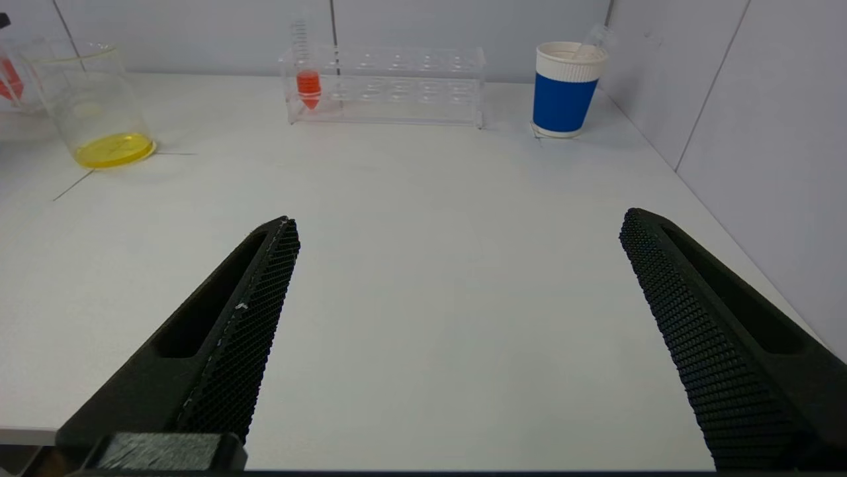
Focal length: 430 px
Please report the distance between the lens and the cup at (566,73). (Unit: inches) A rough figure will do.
about 18in
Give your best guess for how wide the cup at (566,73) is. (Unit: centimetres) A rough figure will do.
about 6cm
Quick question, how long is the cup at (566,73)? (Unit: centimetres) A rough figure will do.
about 11cm
